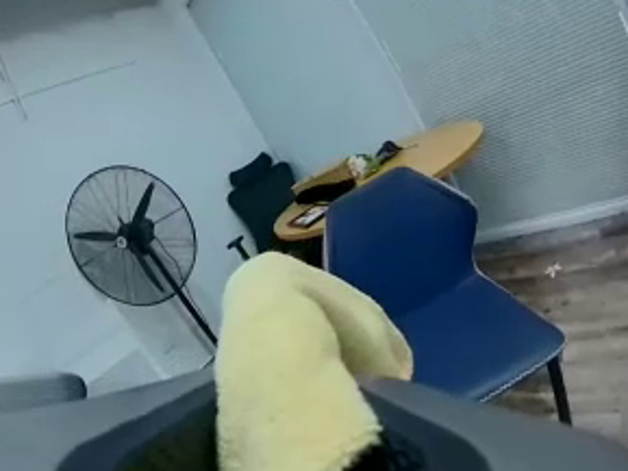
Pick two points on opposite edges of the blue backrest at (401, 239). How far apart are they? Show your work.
Actual span ≈ 37.2 cm
Endpoints: (369, 183), (434, 296)
Span in pixels = √((434 - 369)² + (296 - 183)²) = 130 px
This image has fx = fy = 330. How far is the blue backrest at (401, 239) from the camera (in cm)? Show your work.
Depth = focal length × actual span / span in pixels = 330 × 37.2 / 130 = 94.4 cm
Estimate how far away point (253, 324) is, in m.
0.097
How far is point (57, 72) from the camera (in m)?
1.720
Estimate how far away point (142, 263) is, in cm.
158.9
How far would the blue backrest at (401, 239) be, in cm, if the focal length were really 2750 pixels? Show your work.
Depth = focal length × actual span / span in pixels = 2750 × 37.2 / 130 = 786.9 cm
